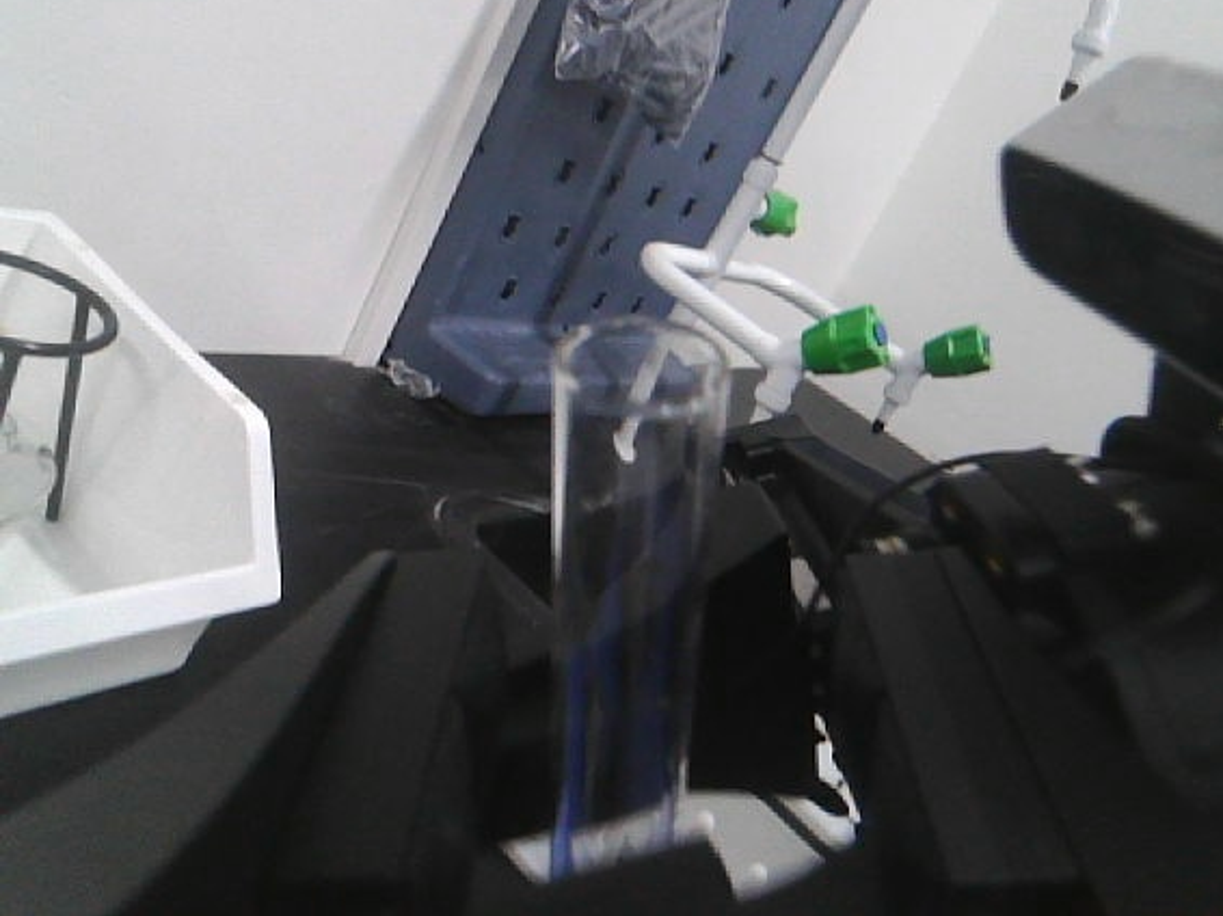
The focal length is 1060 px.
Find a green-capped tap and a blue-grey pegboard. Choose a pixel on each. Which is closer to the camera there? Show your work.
Green-capped tap: at (848, 344), depth ≈ 67.0 cm
Blue-grey pegboard: at (569, 182), depth ≈ 87.7 cm
Depths: 67.0 < 87.7
Answer: green-capped tap
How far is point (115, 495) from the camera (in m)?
0.470
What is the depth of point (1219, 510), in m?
0.184
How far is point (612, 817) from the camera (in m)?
0.124
